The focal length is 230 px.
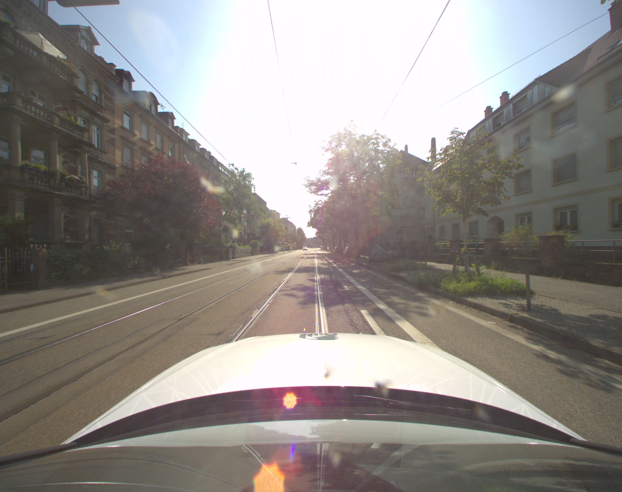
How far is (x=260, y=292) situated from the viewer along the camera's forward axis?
7.91 meters

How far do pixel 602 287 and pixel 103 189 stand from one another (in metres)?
28.6

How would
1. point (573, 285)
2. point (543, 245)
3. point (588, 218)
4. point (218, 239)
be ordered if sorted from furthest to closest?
point (218, 239)
point (588, 218)
point (543, 245)
point (573, 285)

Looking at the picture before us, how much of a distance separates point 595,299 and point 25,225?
20.8 m

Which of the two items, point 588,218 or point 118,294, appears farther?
point 588,218

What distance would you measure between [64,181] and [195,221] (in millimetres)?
7238

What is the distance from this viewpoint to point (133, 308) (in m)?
6.01

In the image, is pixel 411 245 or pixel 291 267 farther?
pixel 411 245

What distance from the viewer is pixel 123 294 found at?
8.20 meters

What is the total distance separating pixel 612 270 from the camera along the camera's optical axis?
280 inches

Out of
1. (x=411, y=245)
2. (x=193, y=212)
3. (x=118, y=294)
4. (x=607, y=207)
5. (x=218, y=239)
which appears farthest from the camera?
(x=218, y=239)

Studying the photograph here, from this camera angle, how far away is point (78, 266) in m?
10.7

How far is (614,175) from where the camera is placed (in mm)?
11650

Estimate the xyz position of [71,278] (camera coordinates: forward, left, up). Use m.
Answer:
(10.45, 10.93, -1.52)

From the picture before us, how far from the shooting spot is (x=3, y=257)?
995 cm

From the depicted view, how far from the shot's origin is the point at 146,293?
8.15 metres

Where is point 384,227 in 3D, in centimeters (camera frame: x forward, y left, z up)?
(3266, -975, 235)

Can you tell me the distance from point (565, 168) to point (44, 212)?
106 feet

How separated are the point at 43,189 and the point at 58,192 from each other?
31.4 inches

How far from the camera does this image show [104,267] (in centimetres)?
1195

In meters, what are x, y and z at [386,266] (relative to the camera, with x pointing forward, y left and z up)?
(13.47, -4.12, -1.26)

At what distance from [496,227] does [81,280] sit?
92.3ft
